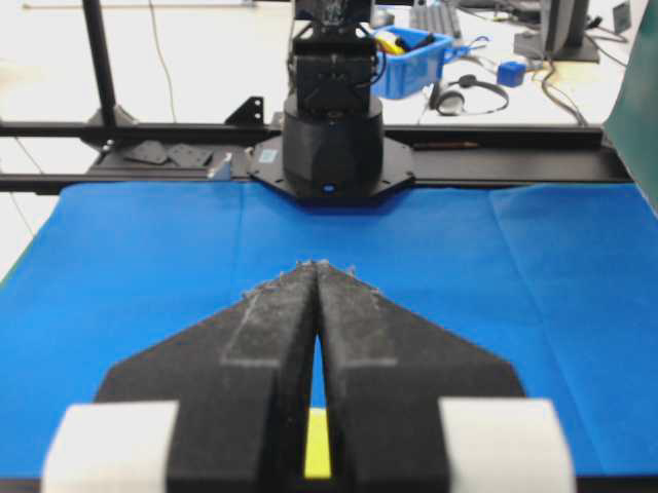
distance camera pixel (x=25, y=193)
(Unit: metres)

Depth: 0.849 m.

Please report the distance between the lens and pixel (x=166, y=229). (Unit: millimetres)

It's roughly 733 mm from the lens.

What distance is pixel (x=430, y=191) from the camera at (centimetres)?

Looks like 81.9 cm.

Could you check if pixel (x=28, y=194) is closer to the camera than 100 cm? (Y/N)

Y

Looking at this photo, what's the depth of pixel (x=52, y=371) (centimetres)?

Somewhere near 53.6 cm.

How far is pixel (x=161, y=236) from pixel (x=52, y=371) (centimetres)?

Close to 22.1 cm.

